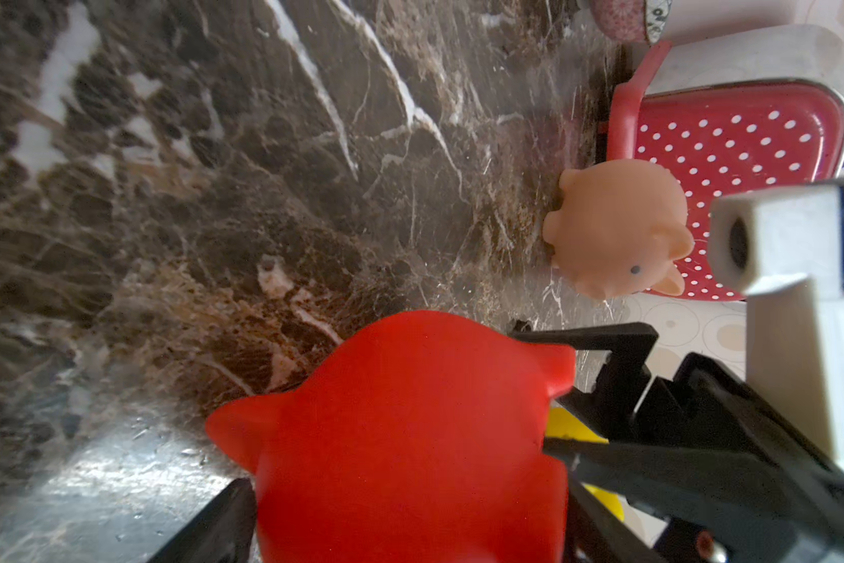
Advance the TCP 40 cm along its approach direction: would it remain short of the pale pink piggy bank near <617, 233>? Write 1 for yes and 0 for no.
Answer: 0
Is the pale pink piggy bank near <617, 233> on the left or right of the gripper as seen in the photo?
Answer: Right
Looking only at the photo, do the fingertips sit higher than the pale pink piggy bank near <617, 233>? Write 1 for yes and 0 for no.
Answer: 0
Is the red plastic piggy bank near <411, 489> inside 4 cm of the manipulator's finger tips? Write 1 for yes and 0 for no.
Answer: 1
